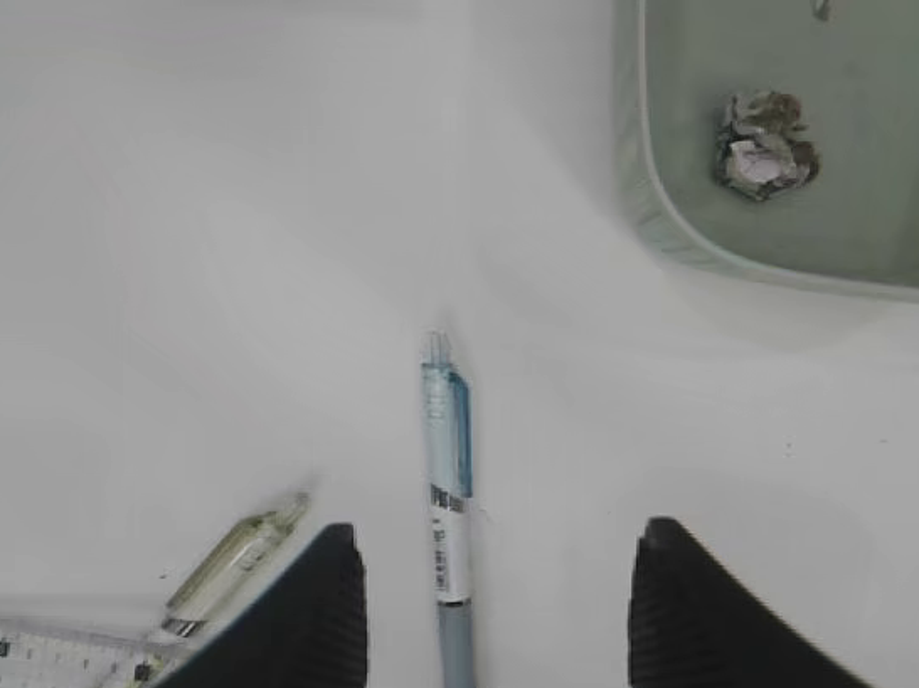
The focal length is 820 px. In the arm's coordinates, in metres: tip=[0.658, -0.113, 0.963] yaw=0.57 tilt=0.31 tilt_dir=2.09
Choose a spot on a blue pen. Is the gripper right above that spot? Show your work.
Blue pen: pixel (446, 530)
Where the gripper would land: (477, 386)
Gap right in the image ≈ -0.011 m
Gap up in the image ≈ -0.049 m
Image right, in the arm's axes = (cos(yaw), sin(yaw)) = (cos(0.57), sin(0.57)) = (0.842, 0.540)
Image up, in the arm's axes = (-sin(yaw), cos(yaw)) = (-0.540, 0.842)
Move = gap right * image right + gap up * image up = -0.011 * (0.842, 0.540) + (-0.049) * (-0.540, 0.842) = (0.017, -0.047) m
Target = tip + move = (0.658, -0.113) + (0.017, -0.047) = (0.675, -0.160) m
Distance to move = sqrt(0.017^2 + (-0.047)^2) = 0.050 m
Lined up (within 0.02 m)? 0.050 >= 0.02, so no
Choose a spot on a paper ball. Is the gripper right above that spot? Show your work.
Paper ball: pixel (764, 145)
Where the gripper would land: (477, 386)
Gap right in the image ≈ 0.094 m
Gap up in the image ≈ 0.081 m
Image right, in the arm's axes = (cos(yaw), sin(yaw)) = (cos(0.57), sin(0.57)) = (0.842, 0.540)
Image up, in the arm's axes = (-sin(yaw), cos(yaw)) = (-0.540, 0.842)
Move = gap right * image right + gap up * image up = 0.094 * (0.842, 0.540) + 0.081 * (-0.540, 0.842) = (0.035, 0.119) m
Target = tip + move = (0.658, -0.113) + (0.035, 0.119) = (0.693, 0.006) m
Distance to move = sqrt(0.035^2 + 0.119^2) = 0.124 m
Lined up (within 0.02 m)? 0.124 >= 0.02, so no
